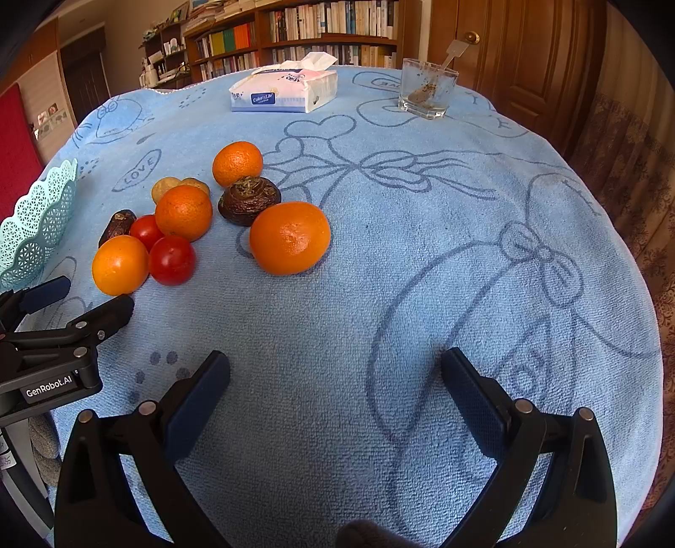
Question: Which object lies further away from the lens, pixel (346, 68) or pixel (314, 157)?
Answer: pixel (346, 68)

Question: Tell which is farther away: pixel (216, 370) or pixel (193, 161).
Answer: pixel (193, 161)

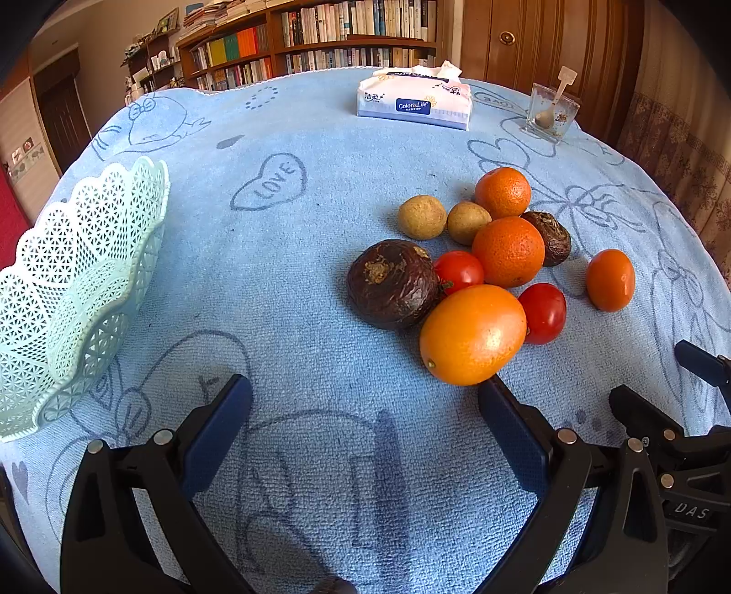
Question: Which object lies further away from the lens, pixel (492, 134) or pixel (349, 444)?
Answer: pixel (492, 134)

Question: Tell which is farther away: pixel (500, 465) or pixel (447, 177).
Answer: pixel (447, 177)

